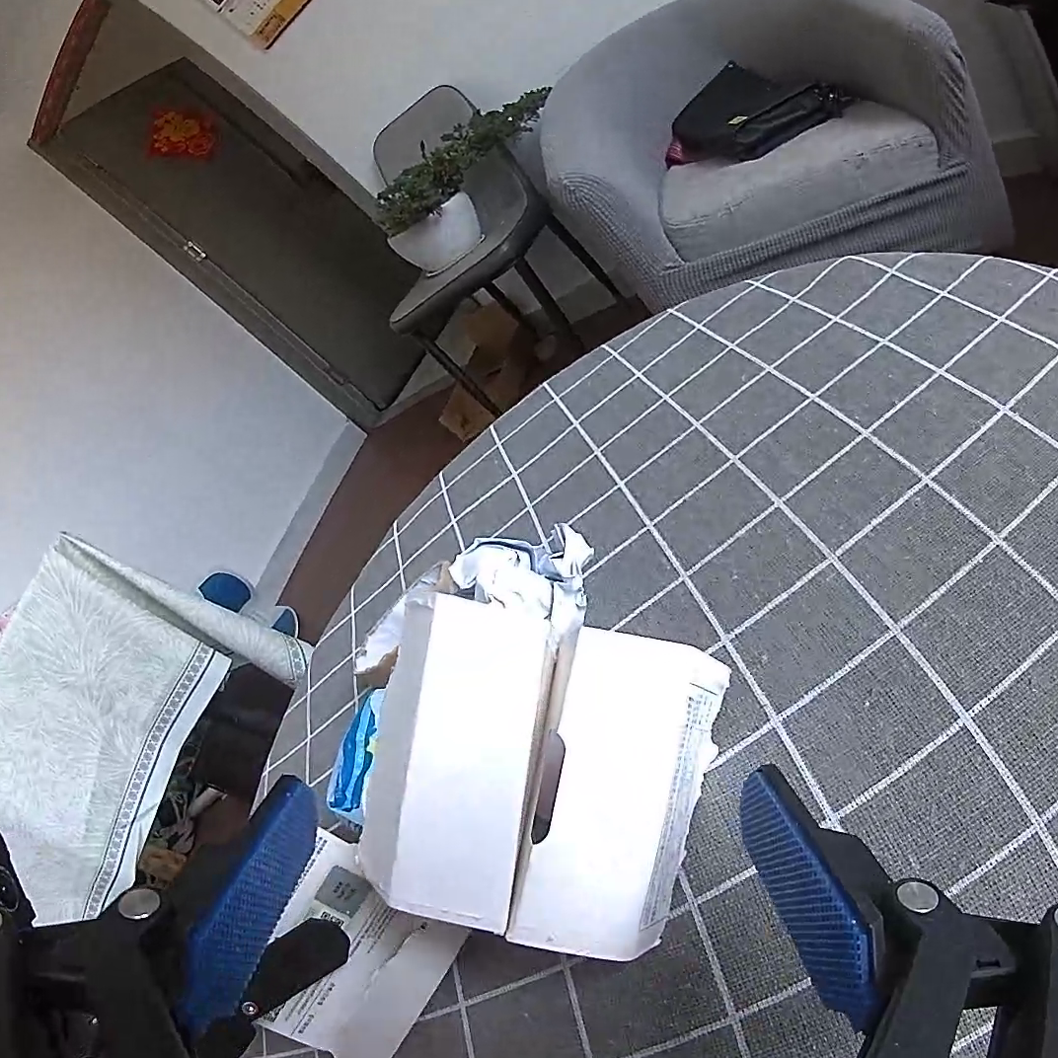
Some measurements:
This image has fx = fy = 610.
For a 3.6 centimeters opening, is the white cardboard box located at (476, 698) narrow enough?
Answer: No.
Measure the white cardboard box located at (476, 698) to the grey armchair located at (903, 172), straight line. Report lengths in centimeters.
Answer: About 97.3 centimeters.
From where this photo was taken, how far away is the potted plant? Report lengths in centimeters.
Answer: About 109.5 centimeters.
